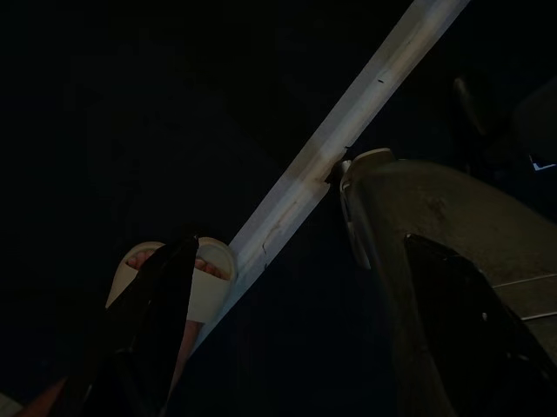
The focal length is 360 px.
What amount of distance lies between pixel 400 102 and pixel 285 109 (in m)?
0.177

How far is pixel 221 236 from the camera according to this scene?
21.63 inches

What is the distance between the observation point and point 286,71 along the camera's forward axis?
1.720 feet

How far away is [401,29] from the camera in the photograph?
0.525 metres

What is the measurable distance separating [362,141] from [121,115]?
359 mm

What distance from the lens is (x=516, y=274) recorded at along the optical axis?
0.106 m

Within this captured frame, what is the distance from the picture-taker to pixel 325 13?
519 mm

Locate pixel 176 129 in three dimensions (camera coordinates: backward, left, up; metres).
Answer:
(-0.526, 0.157, 0.117)

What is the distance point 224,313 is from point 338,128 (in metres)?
0.338

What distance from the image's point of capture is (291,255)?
0.564 metres

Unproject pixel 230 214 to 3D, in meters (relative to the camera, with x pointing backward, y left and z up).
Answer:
(-0.548, 0.081, -0.009)

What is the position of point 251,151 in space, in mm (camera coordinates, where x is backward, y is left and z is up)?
(-536, 46, 85)

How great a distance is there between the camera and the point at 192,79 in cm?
51.9

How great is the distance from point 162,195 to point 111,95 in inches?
6.39

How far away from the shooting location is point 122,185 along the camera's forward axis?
53.3cm

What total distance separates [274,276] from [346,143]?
9.27 inches

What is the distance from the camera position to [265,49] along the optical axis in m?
0.519

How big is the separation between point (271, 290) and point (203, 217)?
0.519 feet
